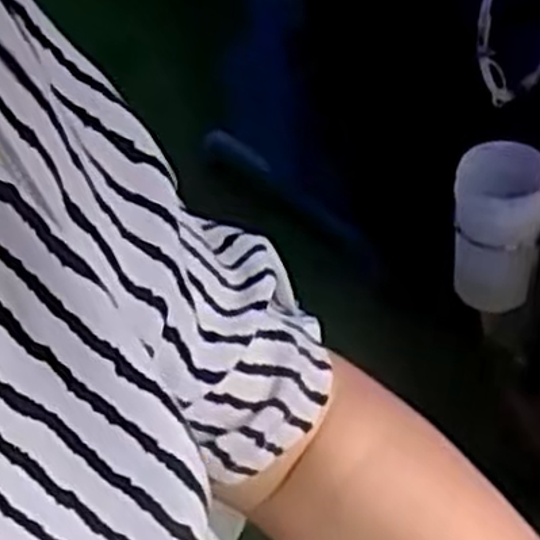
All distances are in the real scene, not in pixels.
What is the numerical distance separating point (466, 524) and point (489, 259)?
1.640 ft

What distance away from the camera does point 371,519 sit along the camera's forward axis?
33.9 centimetres

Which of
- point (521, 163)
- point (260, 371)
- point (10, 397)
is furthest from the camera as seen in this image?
point (521, 163)

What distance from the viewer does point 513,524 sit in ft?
1.14

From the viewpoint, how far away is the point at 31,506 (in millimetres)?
240

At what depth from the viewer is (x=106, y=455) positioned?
249 millimetres

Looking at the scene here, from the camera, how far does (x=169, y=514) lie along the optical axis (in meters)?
0.25

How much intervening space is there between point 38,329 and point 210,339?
0.08 meters

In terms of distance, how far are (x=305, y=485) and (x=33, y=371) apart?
144 mm

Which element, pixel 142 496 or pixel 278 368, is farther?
pixel 278 368

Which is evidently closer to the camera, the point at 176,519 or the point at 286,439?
the point at 176,519

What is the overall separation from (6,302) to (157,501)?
0.208ft

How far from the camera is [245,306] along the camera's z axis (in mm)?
319

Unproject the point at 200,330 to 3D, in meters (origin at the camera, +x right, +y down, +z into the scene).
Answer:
(-0.020, 0.018, 0.301)

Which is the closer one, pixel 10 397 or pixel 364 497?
pixel 10 397

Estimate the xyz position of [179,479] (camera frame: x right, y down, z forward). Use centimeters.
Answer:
(-2.3, 5.2, 25.5)

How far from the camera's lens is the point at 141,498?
0.25 metres

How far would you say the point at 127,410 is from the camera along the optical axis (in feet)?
0.81

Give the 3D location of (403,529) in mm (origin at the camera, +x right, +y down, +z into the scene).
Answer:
(44, 85, 334)

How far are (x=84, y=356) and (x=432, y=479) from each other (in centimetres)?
15.2

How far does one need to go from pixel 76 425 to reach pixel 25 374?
0.060 ft

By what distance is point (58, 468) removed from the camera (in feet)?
0.80

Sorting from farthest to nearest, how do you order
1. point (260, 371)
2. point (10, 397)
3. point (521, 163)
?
1. point (521, 163)
2. point (260, 371)
3. point (10, 397)
